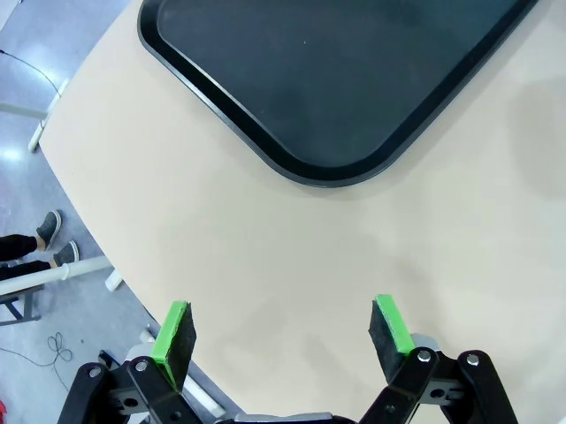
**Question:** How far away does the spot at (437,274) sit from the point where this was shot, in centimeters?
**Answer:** Around 20.0 centimeters.

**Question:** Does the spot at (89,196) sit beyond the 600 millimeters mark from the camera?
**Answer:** No.

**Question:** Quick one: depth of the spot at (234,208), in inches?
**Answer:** Around 9.1 inches.

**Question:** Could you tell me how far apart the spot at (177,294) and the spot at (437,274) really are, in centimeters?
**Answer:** Around 19.8 centimeters.

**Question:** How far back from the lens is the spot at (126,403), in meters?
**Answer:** Around 0.087 meters.

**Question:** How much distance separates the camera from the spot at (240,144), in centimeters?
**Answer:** Around 22.8 centimeters.

